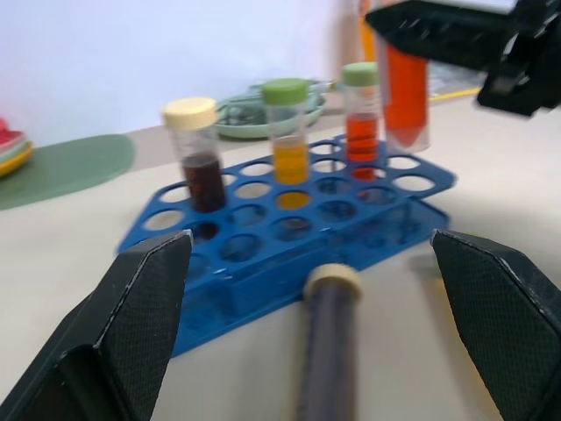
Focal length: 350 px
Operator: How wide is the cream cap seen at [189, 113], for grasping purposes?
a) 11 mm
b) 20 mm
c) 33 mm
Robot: c) 33 mm
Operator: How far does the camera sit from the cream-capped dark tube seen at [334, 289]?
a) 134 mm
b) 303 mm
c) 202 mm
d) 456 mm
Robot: c) 202 mm
